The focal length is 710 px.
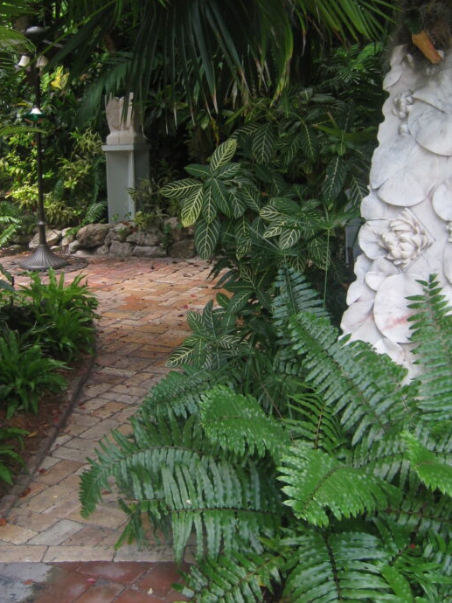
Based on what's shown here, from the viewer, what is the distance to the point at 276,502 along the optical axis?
2.38 m

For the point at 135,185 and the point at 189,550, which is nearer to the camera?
the point at 189,550

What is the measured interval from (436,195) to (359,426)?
0.89 meters

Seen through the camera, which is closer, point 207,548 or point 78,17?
point 207,548

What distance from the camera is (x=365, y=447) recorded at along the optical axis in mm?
2287

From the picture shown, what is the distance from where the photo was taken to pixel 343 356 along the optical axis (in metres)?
2.46

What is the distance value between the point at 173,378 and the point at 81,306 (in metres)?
2.30

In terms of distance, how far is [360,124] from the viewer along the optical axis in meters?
3.16

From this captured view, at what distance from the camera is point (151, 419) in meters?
2.82

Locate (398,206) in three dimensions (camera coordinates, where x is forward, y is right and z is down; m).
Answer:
(2.65, 0.64, -0.36)

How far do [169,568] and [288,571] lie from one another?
0.49 meters

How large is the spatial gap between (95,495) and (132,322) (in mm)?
3247

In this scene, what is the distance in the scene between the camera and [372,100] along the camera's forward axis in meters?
3.30

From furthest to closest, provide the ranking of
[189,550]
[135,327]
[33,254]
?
1. [33,254]
2. [135,327]
3. [189,550]

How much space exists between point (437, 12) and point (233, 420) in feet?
5.35

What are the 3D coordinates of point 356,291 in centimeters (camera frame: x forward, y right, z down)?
(267, 49, -4)

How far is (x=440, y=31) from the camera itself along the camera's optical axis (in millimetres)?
2562

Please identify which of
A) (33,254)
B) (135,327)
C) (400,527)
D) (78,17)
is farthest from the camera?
(33,254)

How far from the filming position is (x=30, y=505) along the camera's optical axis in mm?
3033

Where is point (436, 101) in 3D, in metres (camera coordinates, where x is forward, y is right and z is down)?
(2.62, 0.79, -0.75)

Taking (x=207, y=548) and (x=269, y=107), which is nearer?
(x=207, y=548)

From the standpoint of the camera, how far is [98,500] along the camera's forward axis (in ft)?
7.96

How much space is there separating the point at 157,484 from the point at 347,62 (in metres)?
2.48
